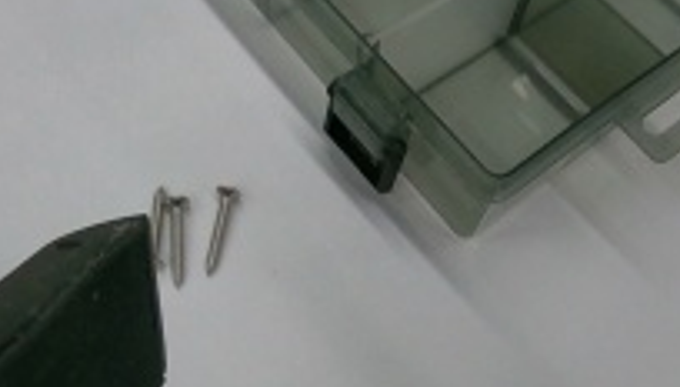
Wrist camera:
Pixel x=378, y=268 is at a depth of 199 mm.
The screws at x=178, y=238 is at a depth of 200 mm.
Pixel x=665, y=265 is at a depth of 202 mm.
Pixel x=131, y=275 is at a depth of 86 mm.
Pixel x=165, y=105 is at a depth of 220 mm.
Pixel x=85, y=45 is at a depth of 228 mm.
